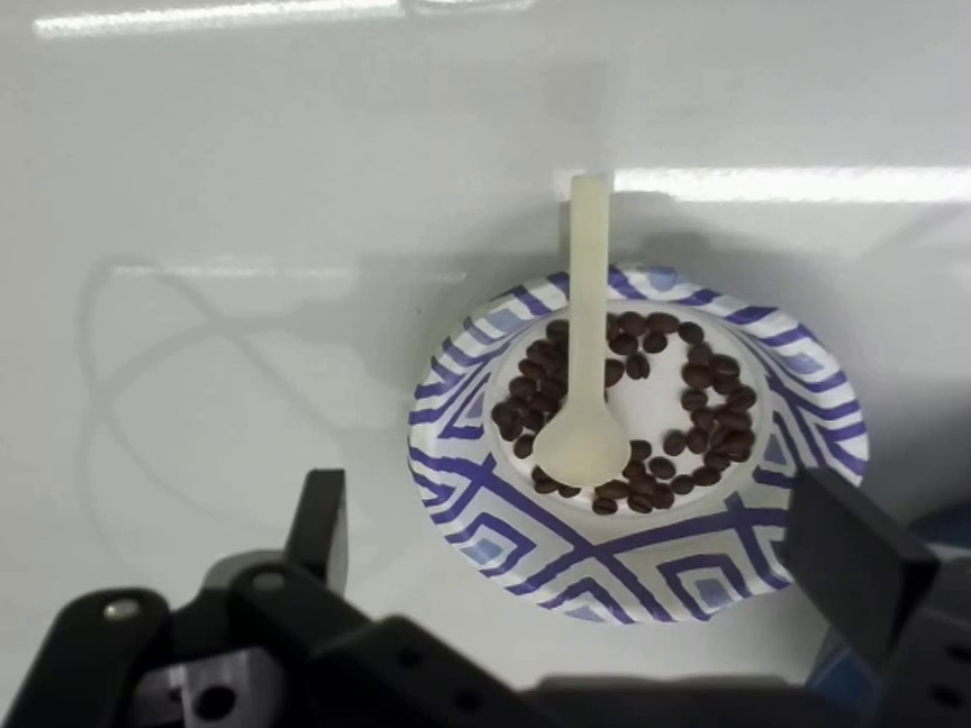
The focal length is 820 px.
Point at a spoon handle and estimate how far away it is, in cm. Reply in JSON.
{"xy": [589, 196], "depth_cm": 23.8}
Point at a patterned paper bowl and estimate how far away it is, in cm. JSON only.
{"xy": [624, 566], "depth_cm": 32.3}
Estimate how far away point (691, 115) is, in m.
0.25
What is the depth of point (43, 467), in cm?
39.7
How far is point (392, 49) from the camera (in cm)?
25.5
